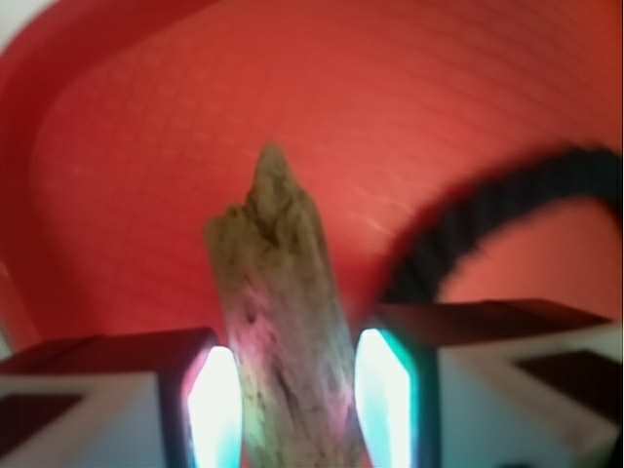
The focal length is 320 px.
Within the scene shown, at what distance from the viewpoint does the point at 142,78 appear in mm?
97

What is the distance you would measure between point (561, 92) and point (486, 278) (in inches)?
2.63

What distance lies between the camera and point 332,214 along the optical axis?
0.329 feet

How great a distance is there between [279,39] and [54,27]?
0.066 m

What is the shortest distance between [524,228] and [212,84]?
0.109 meters

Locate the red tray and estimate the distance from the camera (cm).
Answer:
[145,147], 9.9 cm

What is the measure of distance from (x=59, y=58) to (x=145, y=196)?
1.96 inches

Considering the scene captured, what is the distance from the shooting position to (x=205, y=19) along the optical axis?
0.313 ft

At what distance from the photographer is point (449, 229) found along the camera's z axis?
99 mm

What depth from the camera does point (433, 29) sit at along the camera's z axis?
96 mm

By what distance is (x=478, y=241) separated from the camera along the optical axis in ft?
0.325

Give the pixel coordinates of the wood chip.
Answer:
[288,322]

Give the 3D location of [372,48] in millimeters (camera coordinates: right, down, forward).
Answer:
(24, -59, 96)

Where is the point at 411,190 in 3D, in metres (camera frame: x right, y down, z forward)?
(0.036, -0.015, 0.100)

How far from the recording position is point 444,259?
0.098 m

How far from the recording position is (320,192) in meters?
0.100
